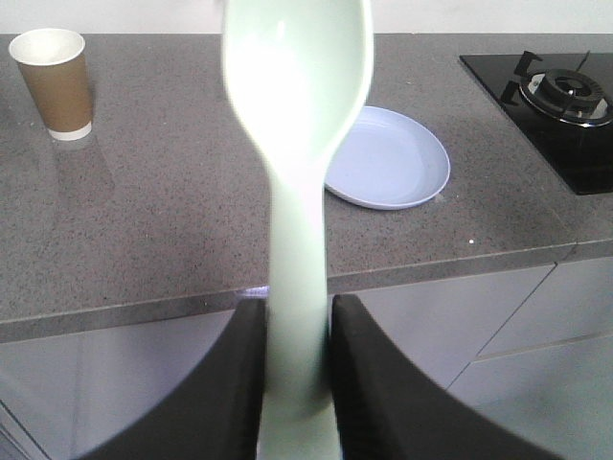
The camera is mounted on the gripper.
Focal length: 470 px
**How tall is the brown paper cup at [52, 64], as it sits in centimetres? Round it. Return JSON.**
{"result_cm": 13}

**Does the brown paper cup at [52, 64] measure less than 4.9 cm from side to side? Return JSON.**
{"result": false}

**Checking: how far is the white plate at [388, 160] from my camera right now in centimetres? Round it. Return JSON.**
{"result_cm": 71}

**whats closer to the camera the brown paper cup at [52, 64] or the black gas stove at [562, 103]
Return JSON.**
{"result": "brown paper cup"}

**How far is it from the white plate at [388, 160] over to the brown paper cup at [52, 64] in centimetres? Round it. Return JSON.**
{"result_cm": 47}

